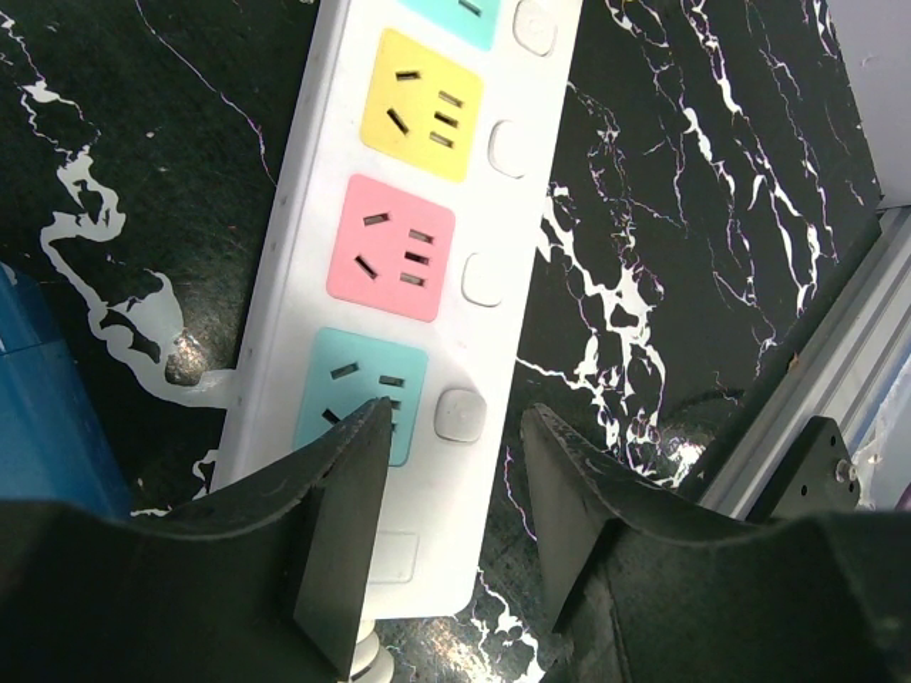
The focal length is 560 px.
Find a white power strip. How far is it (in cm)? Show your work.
Position in the image: (385, 135)
Opposite edges: (259, 269), (522, 318)
Apparent size = √((522 − 259)² + (318 − 269)²) = 268 px
Real size ≈ 7.9 cm
Distance = focal length × real size / apparent size = 560 × 7.9 / 268 = 16.5 cm
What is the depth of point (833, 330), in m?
0.360
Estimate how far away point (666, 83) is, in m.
0.254
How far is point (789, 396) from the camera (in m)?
0.339
